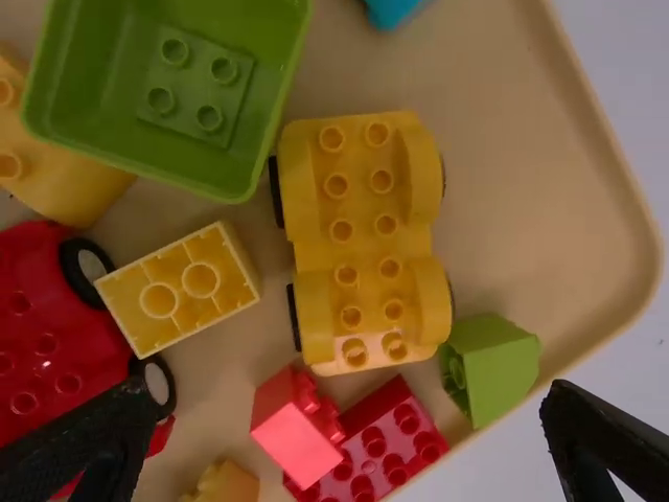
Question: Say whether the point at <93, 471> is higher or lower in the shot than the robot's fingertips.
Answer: Lower.

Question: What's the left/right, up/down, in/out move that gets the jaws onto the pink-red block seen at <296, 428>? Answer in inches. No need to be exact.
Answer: 1 in to the left, 2 in down, 1 in forward.

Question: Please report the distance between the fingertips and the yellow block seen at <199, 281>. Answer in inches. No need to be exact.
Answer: About 3 in.

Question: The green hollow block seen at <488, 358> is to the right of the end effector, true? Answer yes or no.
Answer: Yes.

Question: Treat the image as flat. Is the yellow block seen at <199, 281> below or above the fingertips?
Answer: Above.

